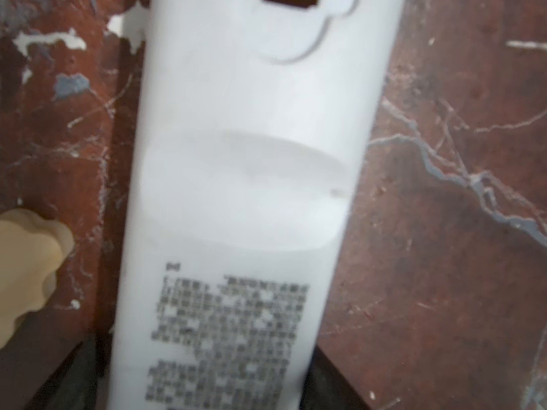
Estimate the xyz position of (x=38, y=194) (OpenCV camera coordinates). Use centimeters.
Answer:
(-6.0, -0.2, 7.4)

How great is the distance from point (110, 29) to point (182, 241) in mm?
49

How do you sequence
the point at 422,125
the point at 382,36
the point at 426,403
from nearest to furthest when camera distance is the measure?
the point at 382,36 → the point at 422,125 → the point at 426,403

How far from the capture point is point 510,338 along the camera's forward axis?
0.123m

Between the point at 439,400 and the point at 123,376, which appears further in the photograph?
the point at 439,400

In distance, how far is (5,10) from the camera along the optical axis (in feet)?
0.198

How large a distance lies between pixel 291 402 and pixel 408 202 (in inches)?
2.24

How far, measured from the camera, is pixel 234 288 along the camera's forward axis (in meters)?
0.074

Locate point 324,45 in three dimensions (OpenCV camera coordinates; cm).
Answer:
(0.9, -2.8, 6.4)

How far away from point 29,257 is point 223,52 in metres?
0.063

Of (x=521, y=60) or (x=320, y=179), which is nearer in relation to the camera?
(x=320, y=179)

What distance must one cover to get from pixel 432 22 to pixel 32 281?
0.371ft

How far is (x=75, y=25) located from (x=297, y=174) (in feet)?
0.194

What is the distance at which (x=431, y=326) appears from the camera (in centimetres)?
11.5

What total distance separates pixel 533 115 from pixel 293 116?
70 mm

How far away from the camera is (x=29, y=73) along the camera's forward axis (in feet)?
0.215

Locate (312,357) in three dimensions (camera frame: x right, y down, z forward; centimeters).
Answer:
(0.8, 3.4, 9.0)

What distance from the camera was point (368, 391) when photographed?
11.8cm

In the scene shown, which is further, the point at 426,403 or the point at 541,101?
the point at 426,403

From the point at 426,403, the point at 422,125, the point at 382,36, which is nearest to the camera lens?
the point at 382,36

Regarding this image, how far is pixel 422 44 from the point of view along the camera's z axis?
0.088 metres

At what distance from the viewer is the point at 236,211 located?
2.71 inches

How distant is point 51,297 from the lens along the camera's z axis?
3.28 inches
